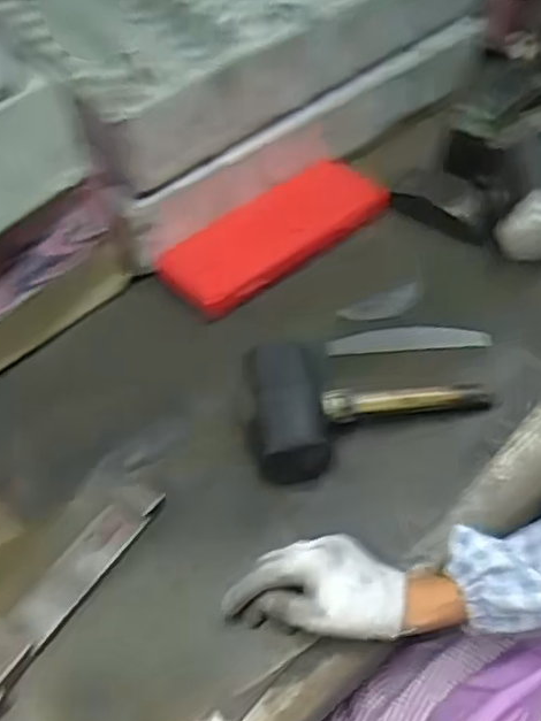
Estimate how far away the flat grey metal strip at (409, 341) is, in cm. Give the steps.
Opposite edges: (325, 345), (490, 335)
Real span ~ 16.6 cm
Apparent span = sqrt((490 - 325)**2 + (345 - 335)**2) = 165 px
Focal length ~ 680 px
Depth = focal length * real span / apparent span = 680 * 16.6 / 165 = 68.4 cm
